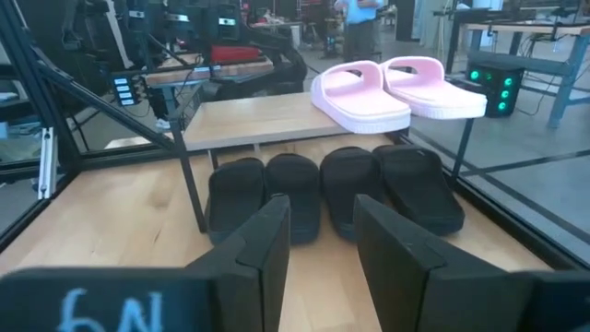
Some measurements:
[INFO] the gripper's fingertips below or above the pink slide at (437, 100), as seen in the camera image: Below
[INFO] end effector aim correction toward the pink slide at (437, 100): Right 0.166 m / up 0.002 m
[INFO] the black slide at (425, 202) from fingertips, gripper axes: Right 0.177 m / down 0.143 m / forward 0.287 m
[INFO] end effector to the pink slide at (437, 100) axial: 0.278 m
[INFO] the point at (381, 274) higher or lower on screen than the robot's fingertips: Lower
